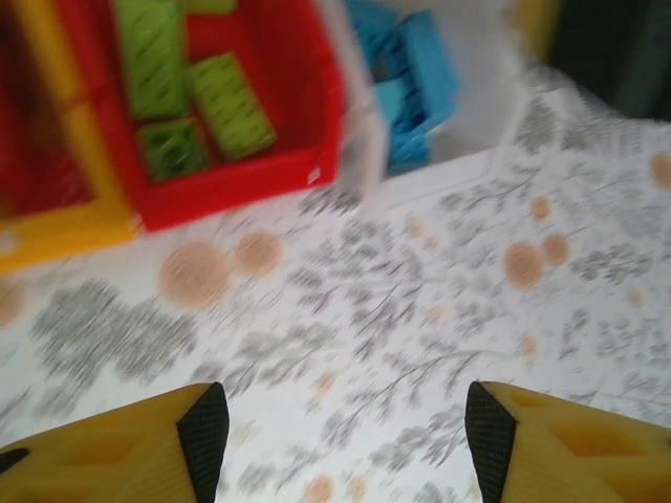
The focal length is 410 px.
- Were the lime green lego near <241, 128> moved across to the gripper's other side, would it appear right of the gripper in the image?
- Yes
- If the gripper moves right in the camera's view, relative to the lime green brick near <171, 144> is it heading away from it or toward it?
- Away from it
